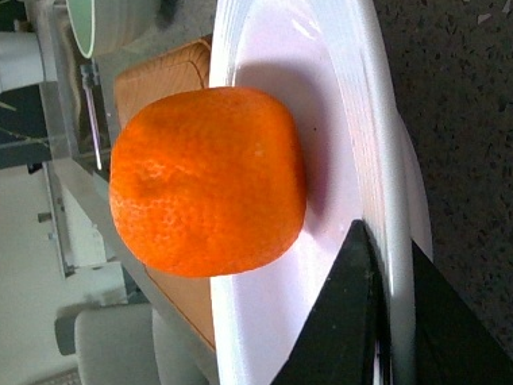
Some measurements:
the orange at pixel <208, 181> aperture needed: 6.2 cm
